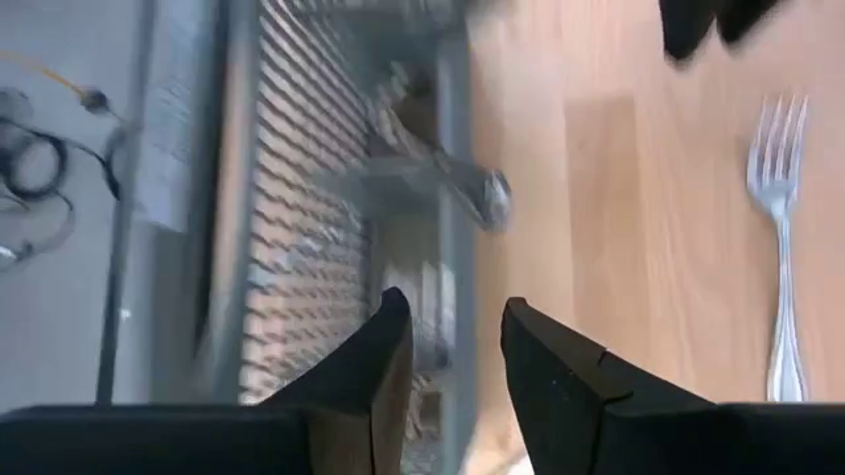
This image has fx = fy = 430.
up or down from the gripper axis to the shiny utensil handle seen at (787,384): down
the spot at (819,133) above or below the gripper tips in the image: above
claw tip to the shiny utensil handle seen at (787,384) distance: 258 mm
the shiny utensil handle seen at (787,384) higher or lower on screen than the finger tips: lower
